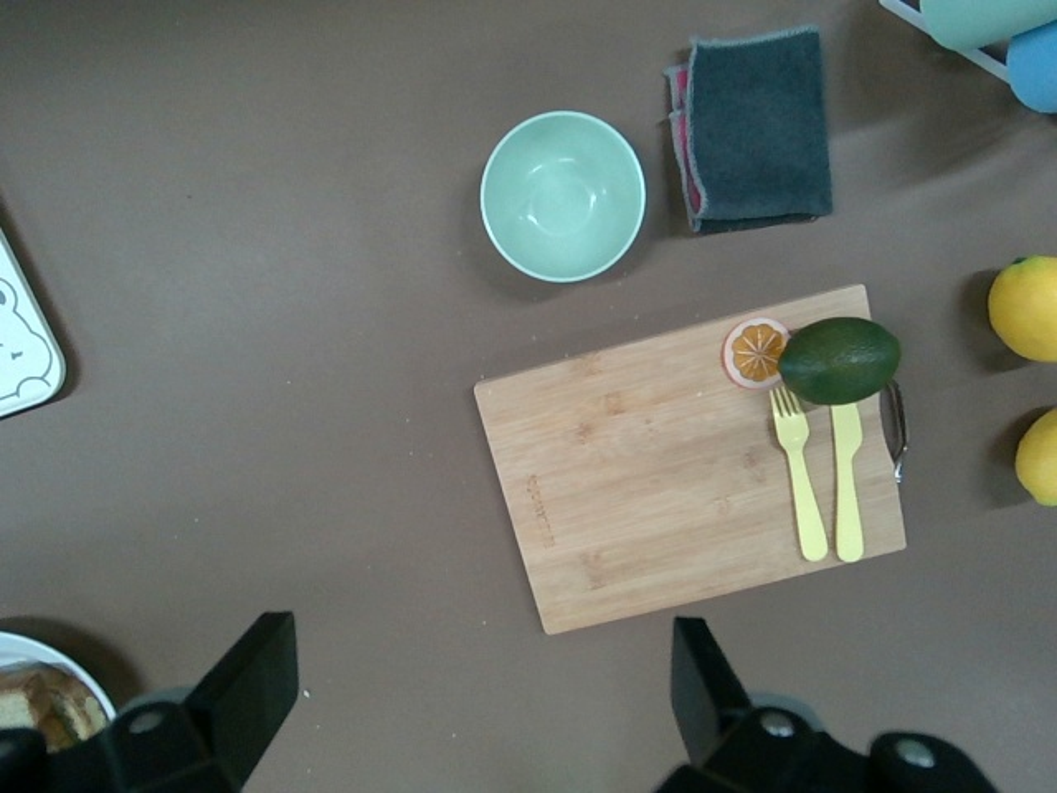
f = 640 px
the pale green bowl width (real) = 120 millimeters
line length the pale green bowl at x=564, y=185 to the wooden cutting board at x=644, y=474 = 246 millimeters
